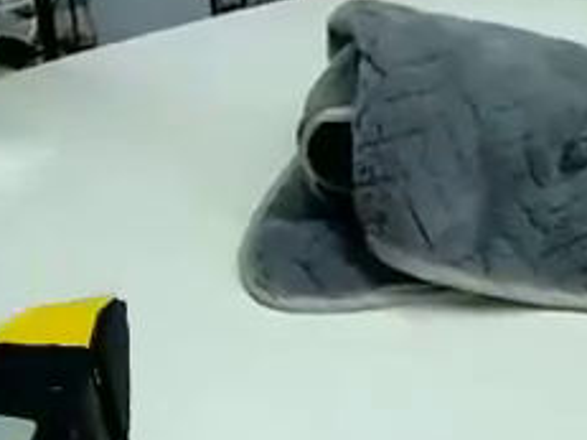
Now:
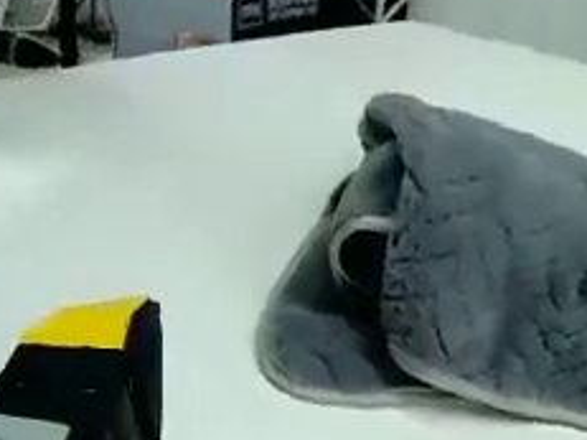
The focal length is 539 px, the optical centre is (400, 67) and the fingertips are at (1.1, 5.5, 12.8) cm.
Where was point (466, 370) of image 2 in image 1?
[451, 256]
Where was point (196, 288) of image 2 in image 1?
[180, 228]
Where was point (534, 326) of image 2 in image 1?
[518, 205]
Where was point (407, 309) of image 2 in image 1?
[379, 193]
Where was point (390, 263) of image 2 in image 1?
[357, 150]
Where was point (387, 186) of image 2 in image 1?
[348, 78]
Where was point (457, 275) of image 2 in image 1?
[427, 154]
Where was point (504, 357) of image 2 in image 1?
[490, 240]
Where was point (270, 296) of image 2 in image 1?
[251, 220]
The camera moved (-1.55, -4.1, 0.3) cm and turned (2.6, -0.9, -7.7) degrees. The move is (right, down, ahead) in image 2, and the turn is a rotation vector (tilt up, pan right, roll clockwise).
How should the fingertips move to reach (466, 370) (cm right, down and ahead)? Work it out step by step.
Same point in image 1: (451, 256)
Lens distortion: too large to triangulate
Estimated depth: about 21.0 cm
Right of the camera: about 2.9 cm
Down from the camera: about 13.4 cm
Offset = (right, down, depth) - fingertips = (2.9, 13.4, 21.0) - (1.1, 5.5, 12.8) = (1.8, 7.9, 8.2) cm
If I closed now, would that point be between the fingertips? no
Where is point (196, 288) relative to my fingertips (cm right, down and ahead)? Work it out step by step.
Same point in image 1: (180, 228)
Lens distortion: too large to triangulate
Estimated depth: about 27.2 cm
Right of the camera: about -11.5 cm
Down from the camera: about 12.6 cm
Offset = (right, down, depth) - fingertips = (-11.5, 12.6, 27.2) - (1.1, 5.5, 12.8) = (-12.6, 7.1, 14.4) cm
If I closed now, would that point be between the fingertips? no
